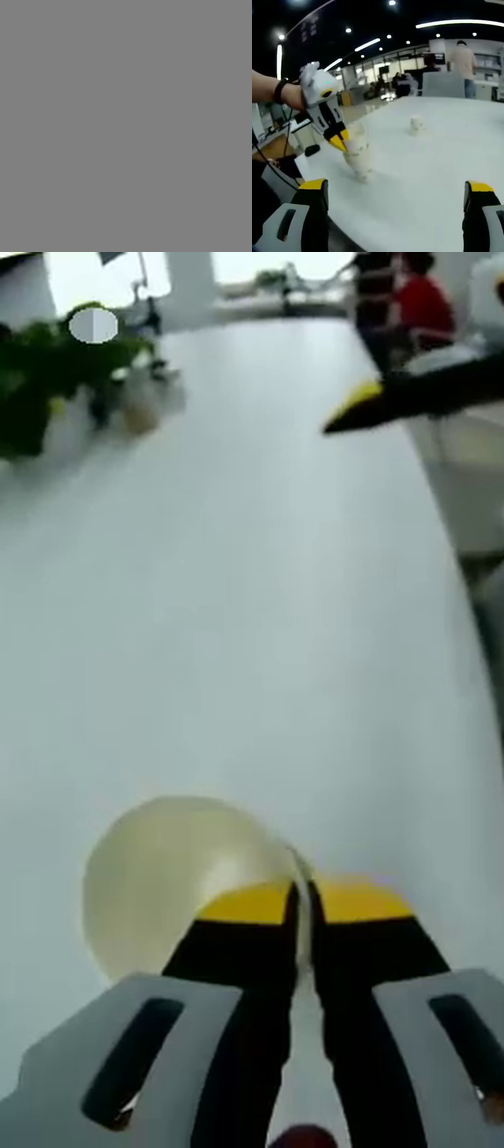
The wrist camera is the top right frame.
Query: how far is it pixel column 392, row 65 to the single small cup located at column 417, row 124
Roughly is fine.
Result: about 5890 millimeters
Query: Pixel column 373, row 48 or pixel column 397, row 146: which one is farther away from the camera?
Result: pixel column 373, row 48
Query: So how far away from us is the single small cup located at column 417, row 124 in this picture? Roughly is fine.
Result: about 461 millimeters
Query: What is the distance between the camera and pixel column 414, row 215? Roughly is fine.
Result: about 194 millimeters
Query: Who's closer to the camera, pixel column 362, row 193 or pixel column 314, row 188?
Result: pixel column 314, row 188
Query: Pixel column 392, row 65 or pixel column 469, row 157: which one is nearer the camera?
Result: pixel column 469, row 157
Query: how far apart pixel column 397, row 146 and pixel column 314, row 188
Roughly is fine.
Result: about 397 millimeters
